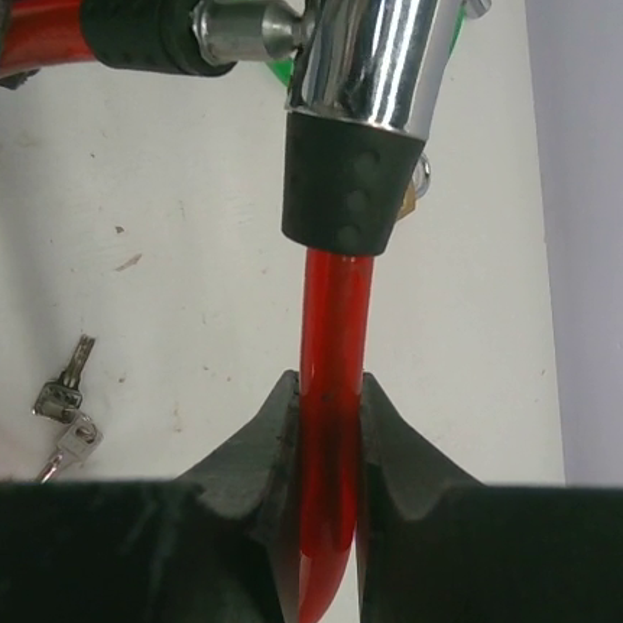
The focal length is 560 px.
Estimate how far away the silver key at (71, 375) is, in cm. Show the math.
Actual size ≈ 4.0 cm
Edges: (50, 418), (91, 336)
Size in the image = √((91 − 50)² + (418 − 336)²) = 92 px
Depth = focal length × actual size / size in the image = 560 × 4.0 / 92 = 24.3 cm
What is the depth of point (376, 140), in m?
0.095
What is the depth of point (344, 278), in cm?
10.6
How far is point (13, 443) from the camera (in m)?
0.239
